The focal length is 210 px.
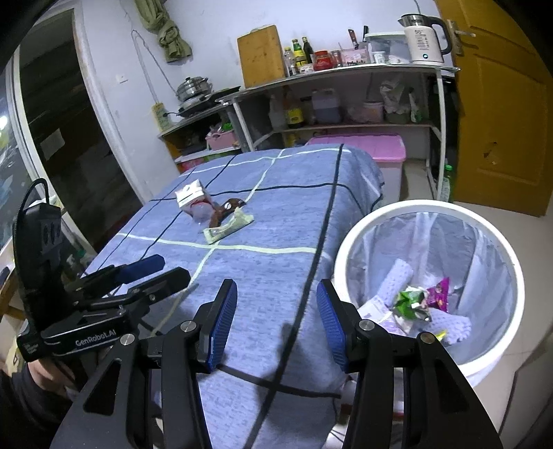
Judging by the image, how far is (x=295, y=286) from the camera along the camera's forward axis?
21.6 centimetres

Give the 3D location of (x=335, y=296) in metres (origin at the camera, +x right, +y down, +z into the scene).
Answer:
(0.030, 0.032, 0.100)

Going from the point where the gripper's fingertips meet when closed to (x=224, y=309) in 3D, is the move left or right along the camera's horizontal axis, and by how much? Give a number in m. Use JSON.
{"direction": "left", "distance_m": 0.025}

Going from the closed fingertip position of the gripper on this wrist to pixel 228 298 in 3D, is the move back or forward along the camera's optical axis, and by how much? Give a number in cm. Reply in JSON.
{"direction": "back", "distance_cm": 2.7}

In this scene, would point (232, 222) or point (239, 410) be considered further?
point (232, 222)

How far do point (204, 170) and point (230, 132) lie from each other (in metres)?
0.572

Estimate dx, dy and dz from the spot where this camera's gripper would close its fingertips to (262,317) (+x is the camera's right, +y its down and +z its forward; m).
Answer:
(-0.014, 0.047, 0.070)

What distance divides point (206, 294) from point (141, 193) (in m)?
1.452

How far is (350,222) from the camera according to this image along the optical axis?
1.004ft

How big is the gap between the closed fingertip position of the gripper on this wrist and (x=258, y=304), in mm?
94

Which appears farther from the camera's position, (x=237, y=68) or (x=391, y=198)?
(x=237, y=68)

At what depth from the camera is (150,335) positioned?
0.207 metres

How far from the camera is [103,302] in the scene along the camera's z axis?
10.7 centimetres

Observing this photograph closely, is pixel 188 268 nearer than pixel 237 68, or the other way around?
pixel 188 268

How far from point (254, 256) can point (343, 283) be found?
12.0 centimetres

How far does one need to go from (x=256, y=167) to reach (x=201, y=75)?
4.882 feet

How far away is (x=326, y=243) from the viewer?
257 millimetres

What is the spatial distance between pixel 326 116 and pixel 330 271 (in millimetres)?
1128

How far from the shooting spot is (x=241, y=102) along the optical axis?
39.57 inches

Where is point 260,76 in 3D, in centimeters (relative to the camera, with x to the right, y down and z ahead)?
(-9.4, -101.6, 111.1)

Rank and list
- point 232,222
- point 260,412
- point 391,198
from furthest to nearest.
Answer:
point 391,198 > point 232,222 > point 260,412

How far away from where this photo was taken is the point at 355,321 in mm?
80

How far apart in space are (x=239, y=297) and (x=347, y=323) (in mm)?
168

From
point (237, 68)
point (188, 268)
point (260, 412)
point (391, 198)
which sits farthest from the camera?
point (237, 68)

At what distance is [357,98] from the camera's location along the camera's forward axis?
3.392ft

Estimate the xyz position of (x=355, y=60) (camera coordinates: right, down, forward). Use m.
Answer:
(0.434, -0.928, 0.804)

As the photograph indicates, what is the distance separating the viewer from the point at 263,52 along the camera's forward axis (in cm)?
100.0
